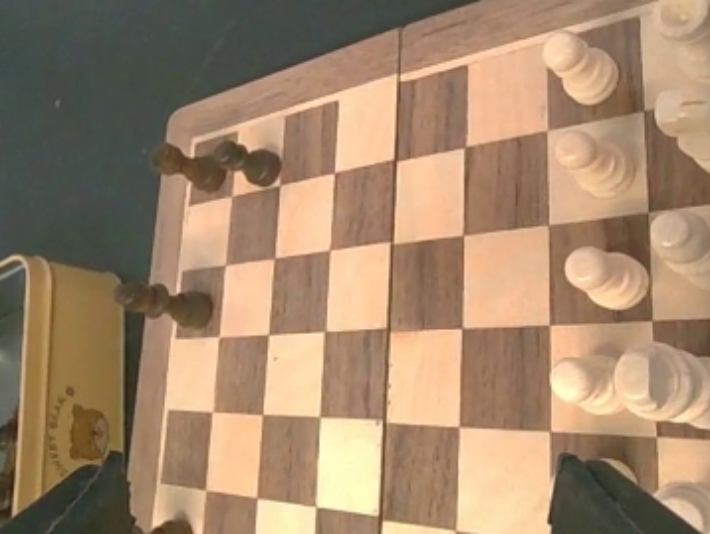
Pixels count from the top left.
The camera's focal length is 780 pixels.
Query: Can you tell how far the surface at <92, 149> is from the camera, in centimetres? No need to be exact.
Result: 47 centimetres.
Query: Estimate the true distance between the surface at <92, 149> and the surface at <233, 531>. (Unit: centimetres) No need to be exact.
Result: 27 centimetres.
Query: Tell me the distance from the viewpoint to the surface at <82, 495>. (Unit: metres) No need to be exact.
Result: 0.08 metres.
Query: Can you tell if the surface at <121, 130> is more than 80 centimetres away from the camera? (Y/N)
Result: N.
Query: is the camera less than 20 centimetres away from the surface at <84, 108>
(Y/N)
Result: N.
